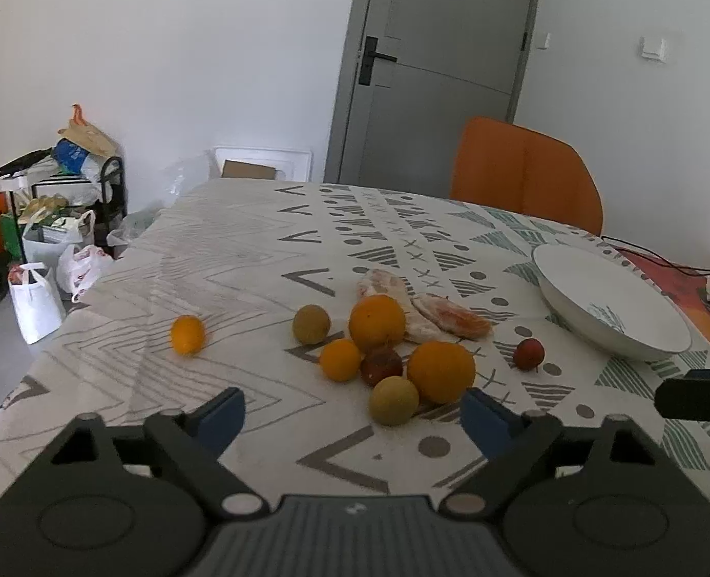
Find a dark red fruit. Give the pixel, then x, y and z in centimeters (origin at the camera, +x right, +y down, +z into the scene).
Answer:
(382,365), at (1.6, 4.5, 22.1)

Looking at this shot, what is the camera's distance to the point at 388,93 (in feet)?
5.203

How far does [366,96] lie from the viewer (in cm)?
158.3

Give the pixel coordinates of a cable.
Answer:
(666, 262)

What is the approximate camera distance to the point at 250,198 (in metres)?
0.483

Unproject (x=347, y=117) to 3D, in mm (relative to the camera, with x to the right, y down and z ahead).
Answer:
(-34, -784, 1623)

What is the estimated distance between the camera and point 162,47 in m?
1.308

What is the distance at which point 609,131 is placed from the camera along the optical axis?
3.497 ft

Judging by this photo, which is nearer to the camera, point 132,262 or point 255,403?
point 255,403

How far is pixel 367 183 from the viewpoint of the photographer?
1.801 metres

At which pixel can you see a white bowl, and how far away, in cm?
(615, 308), 37.3 cm

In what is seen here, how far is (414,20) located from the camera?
4.621ft

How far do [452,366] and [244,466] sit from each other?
12.6 centimetres

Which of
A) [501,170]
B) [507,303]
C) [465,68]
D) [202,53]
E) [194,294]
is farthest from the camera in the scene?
[465,68]

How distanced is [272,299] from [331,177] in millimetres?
1575

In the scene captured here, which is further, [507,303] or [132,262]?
[507,303]

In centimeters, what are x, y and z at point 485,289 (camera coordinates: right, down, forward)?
(13.0, 0.0, 36.6)

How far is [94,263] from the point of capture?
1.209m

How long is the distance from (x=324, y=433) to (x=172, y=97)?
5.827ft

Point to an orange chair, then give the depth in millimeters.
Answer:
[528,175], 891 millimeters

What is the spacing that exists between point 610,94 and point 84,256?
6.798 ft

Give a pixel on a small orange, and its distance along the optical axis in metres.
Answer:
(187,334), 0.217 metres

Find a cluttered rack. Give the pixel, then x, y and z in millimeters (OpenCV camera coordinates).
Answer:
[62, 206], at (-1365, -400, 1365)
